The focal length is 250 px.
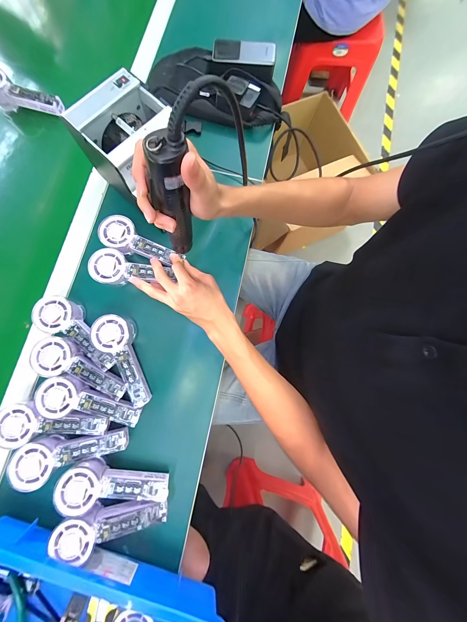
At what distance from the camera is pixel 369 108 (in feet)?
4.800

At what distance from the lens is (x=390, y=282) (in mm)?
285

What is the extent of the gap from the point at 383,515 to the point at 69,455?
0.386m

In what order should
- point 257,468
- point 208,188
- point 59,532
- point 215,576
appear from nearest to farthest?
point 208,188 → point 59,532 → point 215,576 → point 257,468

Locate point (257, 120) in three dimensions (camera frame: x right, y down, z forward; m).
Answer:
(0.047, -0.400, 0.469)

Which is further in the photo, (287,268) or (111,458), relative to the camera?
(287,268)

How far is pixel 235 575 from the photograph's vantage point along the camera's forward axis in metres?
0.571

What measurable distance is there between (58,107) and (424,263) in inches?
27.52

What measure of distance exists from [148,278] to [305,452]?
349 mm

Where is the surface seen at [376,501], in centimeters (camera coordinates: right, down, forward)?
(12.4, 16.2, 25.6)

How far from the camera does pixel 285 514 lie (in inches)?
39.52

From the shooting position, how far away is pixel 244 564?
23.47 inches

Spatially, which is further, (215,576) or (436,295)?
(215,576)

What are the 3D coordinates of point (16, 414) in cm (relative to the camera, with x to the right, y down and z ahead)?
(-31.5, 14.1, 36.3)

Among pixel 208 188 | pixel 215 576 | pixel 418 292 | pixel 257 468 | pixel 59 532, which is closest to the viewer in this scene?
pixel 208 188

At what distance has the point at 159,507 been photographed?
1.305 ft

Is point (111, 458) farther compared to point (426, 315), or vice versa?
point (111, 458)

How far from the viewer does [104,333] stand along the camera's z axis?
1.237ft

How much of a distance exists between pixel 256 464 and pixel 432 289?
1.146 metres

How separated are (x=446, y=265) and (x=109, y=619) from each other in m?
0.578

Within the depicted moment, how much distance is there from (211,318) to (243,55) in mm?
541

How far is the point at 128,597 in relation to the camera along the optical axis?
1.138 ft

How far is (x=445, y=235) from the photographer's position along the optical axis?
237 millimetres
